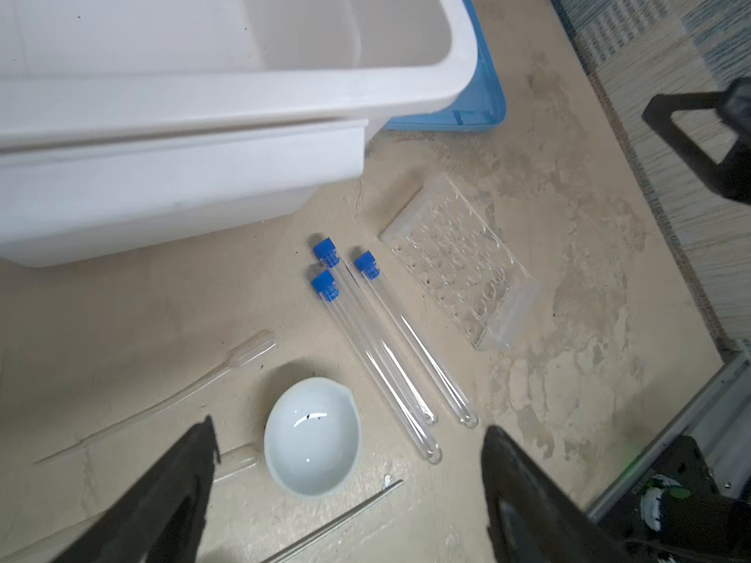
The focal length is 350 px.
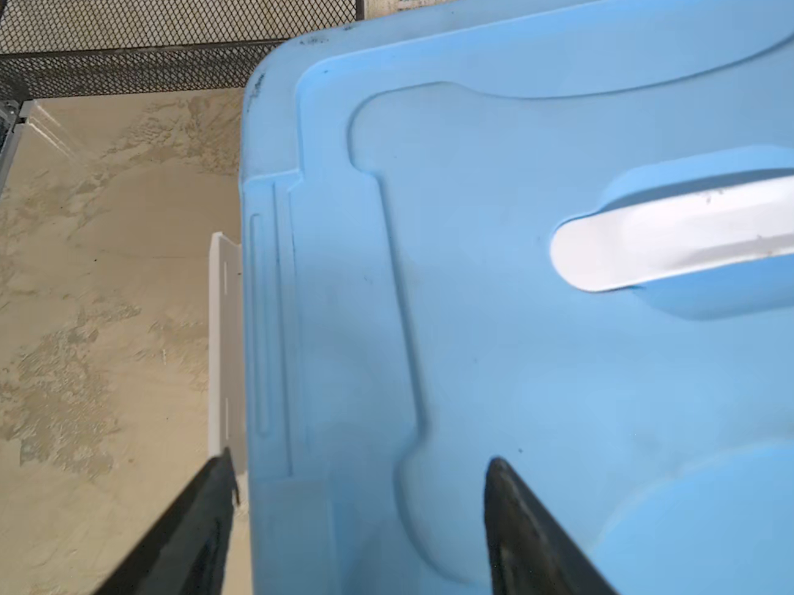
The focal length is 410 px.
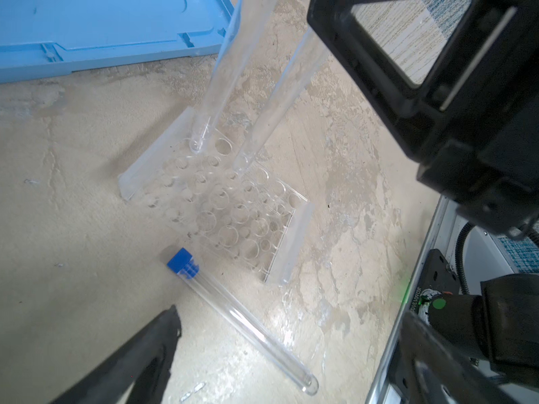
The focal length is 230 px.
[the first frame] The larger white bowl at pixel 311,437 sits 0.157 metres from the gripper's fingertips.
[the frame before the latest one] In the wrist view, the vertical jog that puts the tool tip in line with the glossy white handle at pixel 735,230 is 0.032 metres up.
